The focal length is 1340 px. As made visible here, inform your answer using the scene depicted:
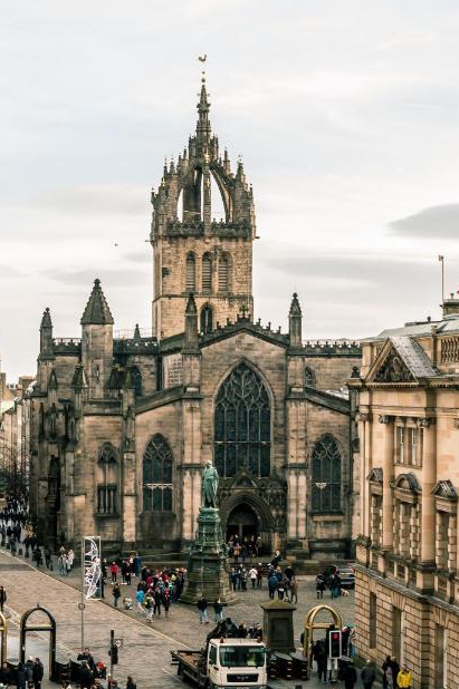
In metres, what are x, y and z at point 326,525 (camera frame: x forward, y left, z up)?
(75.32, -5.48, -10.24)

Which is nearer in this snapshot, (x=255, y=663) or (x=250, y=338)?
(x=255, y=663)

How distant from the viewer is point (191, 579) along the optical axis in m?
58.6

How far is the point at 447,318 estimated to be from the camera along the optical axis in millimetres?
39775

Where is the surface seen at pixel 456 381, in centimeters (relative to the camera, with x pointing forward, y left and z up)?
(3501, -592, -98)

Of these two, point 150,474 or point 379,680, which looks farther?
point 150,474

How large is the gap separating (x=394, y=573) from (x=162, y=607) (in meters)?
17.8

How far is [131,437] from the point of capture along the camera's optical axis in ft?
238

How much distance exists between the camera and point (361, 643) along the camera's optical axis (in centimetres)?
4302

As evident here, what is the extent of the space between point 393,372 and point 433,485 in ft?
14.3

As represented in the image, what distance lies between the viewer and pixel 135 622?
5245 centimetres

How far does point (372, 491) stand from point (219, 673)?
339 inches

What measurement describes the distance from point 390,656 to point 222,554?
761 inches

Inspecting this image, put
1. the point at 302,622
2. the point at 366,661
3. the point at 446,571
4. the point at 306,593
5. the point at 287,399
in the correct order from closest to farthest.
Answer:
the point at 446,571 → the point at 366,661 → the point at 302,622 → the point at 306,593 → the point at 287,399

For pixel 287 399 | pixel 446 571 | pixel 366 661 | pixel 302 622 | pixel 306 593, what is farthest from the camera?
pixel 287 399

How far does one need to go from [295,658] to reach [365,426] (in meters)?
7.75

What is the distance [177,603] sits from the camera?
5893 centimetres

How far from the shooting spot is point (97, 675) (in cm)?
3658

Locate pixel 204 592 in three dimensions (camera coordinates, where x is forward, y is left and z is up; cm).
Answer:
(5765, 106, -1075)

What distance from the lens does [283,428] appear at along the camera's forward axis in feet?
249

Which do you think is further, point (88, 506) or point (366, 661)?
point (88, 506)

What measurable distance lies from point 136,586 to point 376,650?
23.8m

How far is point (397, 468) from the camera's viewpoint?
133ft
